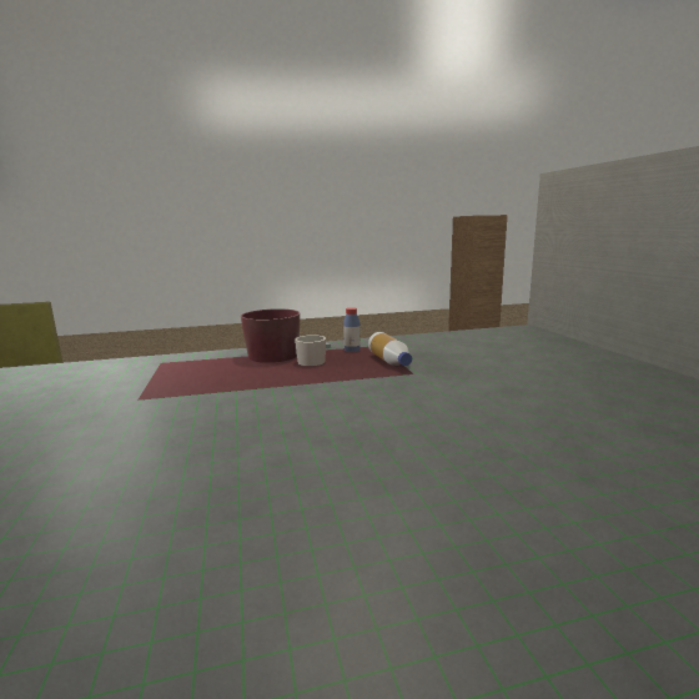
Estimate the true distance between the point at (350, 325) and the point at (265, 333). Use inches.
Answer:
8.8
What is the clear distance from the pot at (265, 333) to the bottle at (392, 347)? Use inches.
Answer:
7.0
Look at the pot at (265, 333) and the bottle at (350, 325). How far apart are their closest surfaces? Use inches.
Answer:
4.5
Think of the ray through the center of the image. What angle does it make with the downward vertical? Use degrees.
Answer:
75
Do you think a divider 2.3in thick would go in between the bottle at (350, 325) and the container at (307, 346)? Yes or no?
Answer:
Yes
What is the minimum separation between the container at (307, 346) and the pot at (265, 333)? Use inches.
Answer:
0.6
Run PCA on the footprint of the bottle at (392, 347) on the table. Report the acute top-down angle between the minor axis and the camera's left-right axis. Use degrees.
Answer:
19
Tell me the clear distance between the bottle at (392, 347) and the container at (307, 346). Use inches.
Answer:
4.5
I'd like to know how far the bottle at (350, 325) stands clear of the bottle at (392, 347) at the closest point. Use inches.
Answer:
1.9
